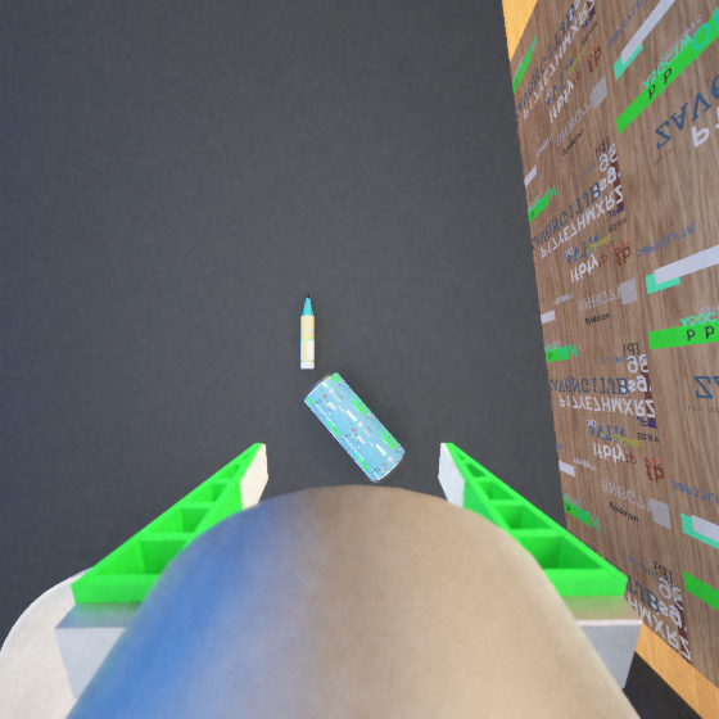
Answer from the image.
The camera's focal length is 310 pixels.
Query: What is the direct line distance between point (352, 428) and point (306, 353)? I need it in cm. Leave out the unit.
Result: 11.3
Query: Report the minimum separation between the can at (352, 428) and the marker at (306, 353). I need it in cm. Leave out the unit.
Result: 2.1
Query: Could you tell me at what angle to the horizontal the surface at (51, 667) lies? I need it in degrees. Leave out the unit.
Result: 66
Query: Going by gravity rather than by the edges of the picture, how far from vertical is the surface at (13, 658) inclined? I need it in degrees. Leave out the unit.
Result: 6
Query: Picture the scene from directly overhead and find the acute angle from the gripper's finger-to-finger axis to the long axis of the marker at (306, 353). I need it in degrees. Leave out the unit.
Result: 90
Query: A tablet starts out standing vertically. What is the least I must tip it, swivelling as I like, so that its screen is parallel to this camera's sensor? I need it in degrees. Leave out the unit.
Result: 85
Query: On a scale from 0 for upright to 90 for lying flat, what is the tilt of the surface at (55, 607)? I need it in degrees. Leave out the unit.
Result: 18
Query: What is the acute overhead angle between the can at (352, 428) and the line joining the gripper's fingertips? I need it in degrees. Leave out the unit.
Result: 49
